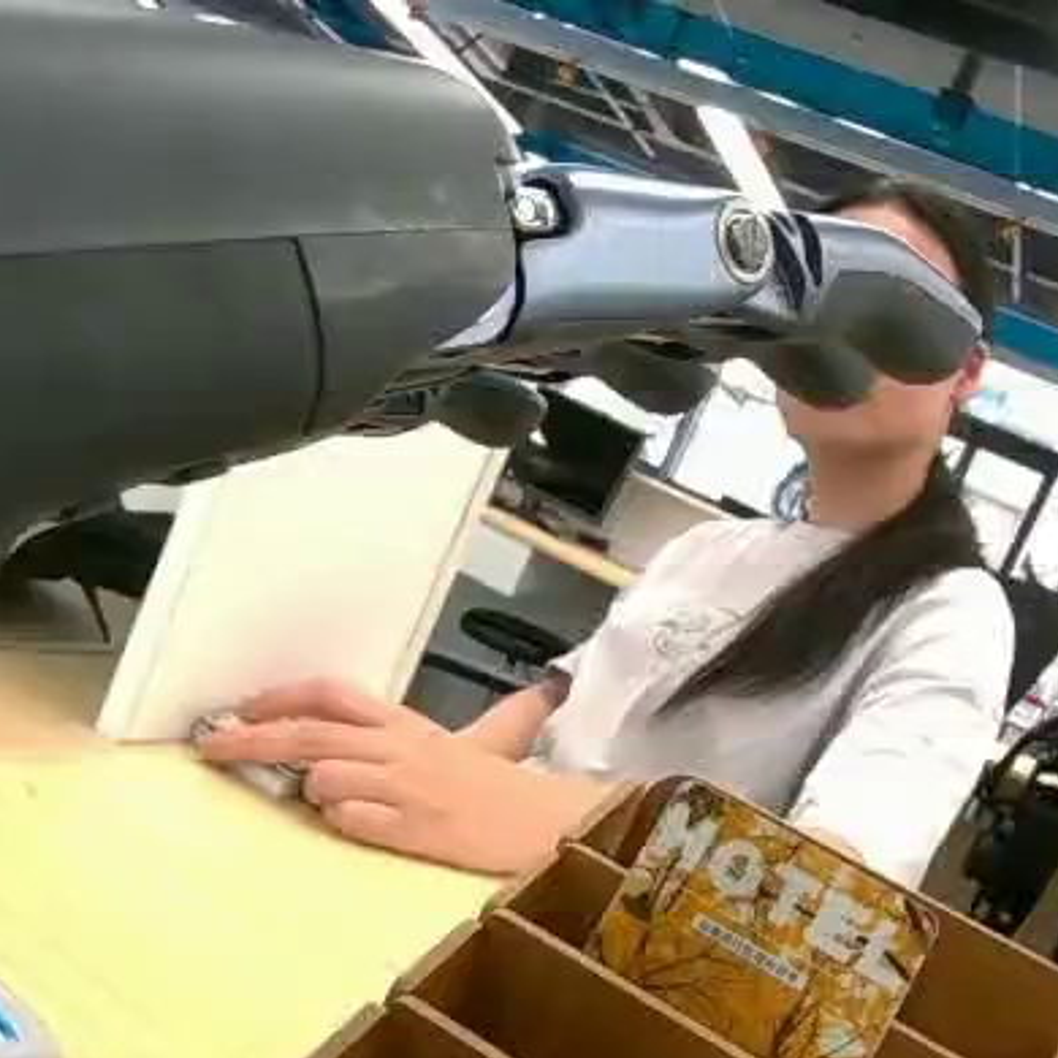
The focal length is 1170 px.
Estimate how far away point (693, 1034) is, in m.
0.191
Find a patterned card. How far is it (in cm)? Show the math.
Location: (750, 929)
Edges: (632, 866), (897, 1011)
Size in the image = √((897 - 632)² + (1011 - 866)²) = 302 px
True size ≈ 5.4 cm
Distance from the camera = focal length · true size / size in the image = 1170 · 5.4 / 302 = 20.9 cm
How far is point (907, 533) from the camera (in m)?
0.851
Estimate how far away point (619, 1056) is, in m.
0.194
